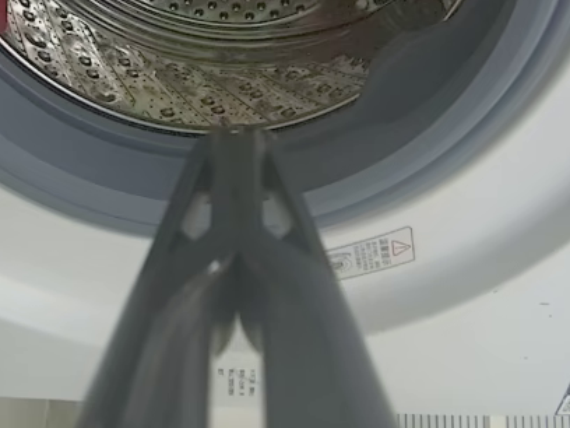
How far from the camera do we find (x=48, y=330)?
1.355ft

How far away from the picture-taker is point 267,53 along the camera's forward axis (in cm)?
74.5

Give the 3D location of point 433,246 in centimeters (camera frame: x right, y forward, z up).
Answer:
(8.2, 39.3, -1.7)

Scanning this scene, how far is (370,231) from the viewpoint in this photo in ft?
1.27

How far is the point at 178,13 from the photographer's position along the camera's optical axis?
0.74 metres

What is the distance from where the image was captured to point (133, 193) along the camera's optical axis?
375mm

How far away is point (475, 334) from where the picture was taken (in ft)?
1.35

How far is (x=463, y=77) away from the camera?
0.33 metres

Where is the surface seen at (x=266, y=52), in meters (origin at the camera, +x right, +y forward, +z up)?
(-0.020, 0.745, 0.180)

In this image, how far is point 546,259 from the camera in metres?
0.37

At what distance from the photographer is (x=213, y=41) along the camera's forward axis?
75.8 centimetres
